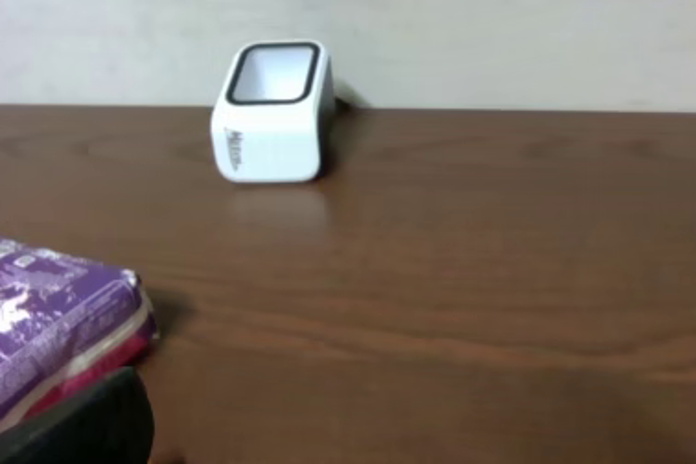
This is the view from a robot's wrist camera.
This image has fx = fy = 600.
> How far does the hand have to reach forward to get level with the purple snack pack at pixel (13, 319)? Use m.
About 0.157 m.
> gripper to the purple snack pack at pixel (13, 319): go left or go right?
Confirmed: left.
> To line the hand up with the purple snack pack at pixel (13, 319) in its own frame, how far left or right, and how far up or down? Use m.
It's 0.201 m left and 0.098 m down.
